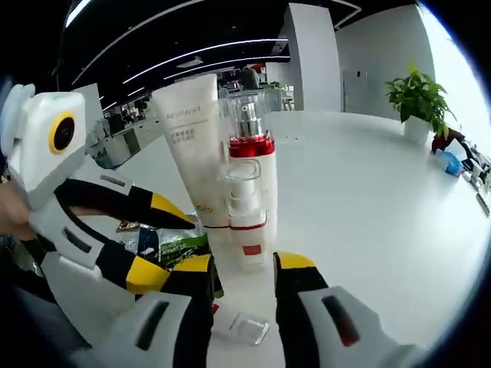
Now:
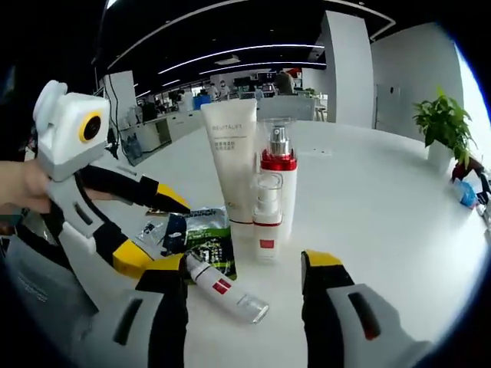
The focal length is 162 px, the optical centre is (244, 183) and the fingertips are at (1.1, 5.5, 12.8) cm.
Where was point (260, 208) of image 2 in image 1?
[235, 207]
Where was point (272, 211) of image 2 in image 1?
[252, 209]
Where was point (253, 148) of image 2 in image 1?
[218, 134]
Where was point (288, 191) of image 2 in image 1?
[269, 181]
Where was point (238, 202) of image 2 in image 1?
[209, 203]
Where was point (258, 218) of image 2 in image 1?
[233, 220]
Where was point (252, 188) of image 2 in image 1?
[221, 180]
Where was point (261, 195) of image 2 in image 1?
[235, 190]
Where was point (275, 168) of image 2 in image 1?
[248, 154]
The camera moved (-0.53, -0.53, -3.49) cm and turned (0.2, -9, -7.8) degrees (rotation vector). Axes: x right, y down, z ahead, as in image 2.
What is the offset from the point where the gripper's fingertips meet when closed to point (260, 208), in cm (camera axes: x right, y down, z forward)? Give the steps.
In image 1: (235, 207)
Lens distortion: small
With the camera's turn undone = (235, 207) rotated by (-0.2, 9, 7.8) degrees = (257, 208)
Disparity in x = 257 − 260 = -3 px, too small to triangulate
Depth ≈ 14.2 cm
Right of the camera = (x − centre x) × depth ÷ focal length = (260 − 244) × 14.2 ÷ 162 = 1.4 cm
Down from the camera = (y − centre y) × depth ÷ focal length = (208 − 183) × 14.2 ÷ 162 = 2.2 cm
Offset = (right, down, depth) − fingertips = (1.4, 2.2, 14.2) − (1.1, 5.5, 12.8) = (0.3, -3.3, 1.4) cm
Between the fingers? no
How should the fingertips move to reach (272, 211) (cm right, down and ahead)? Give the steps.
In image 1: (252, 209)
Lens distortion: small
With the camera's turn undone = (252, 209) rotated by (-0.2, 9, 7.8) degrees = (274, 213)
Disparity in x = 274 − 272 = 2 px, too small to triangulate
Depth ≈ 14.2 cm
Right of the camera = (x − centre x) × depth ÷ focal length = (272 − 244) × 14.2 ÷ 162 = 2.5 cm
Down from the camera = (y − centre y) × depth ÷ focal length = (211 − 183) × 14.2 ÷ 162 = 2.5 cm
Offset = (right, down, depth) − fingertips = (2.5, 2.5, 14.2) − (1.1, 5.5, 12.8) = (1.4, -3.0, 1.4) cm
Between the fingers? no
